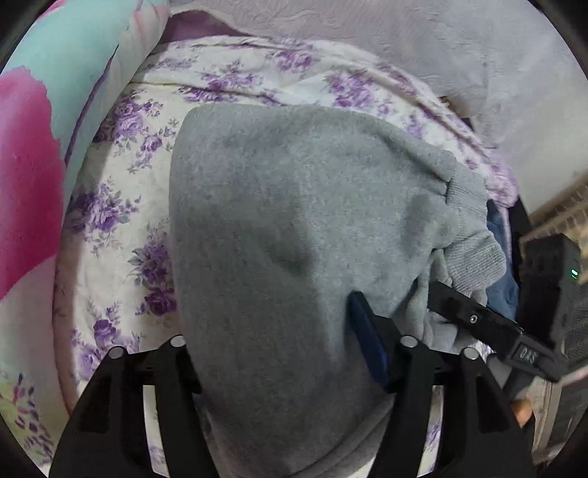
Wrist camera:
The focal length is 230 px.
(1) Depth to the bed near (121, 206), please. Roughly is fine. Write numbers in words.
Solution: one hundred thirty-five millimetres
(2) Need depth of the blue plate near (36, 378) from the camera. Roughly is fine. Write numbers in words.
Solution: not in this picture
